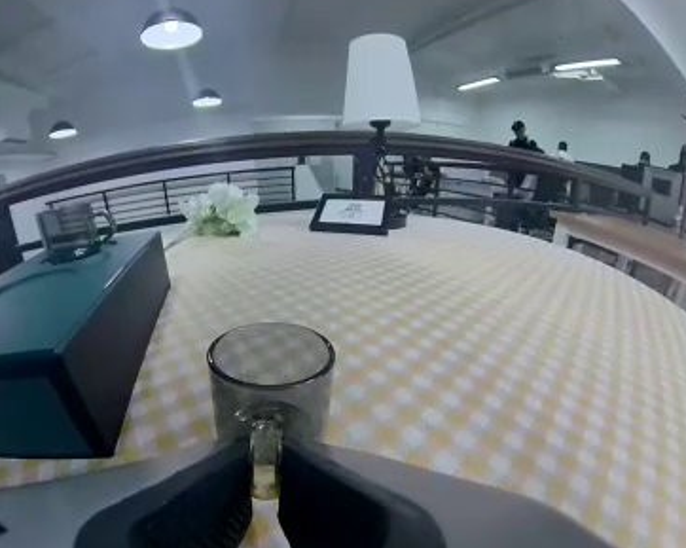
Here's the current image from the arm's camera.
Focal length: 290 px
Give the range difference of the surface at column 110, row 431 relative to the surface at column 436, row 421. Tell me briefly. I'd say -4.4 cm.
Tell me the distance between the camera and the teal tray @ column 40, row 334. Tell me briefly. That's 7.6 cm.
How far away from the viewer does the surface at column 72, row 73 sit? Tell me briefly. It's 244.4 cm away.
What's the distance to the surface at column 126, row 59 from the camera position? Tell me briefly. It's about 278.4 cm away.
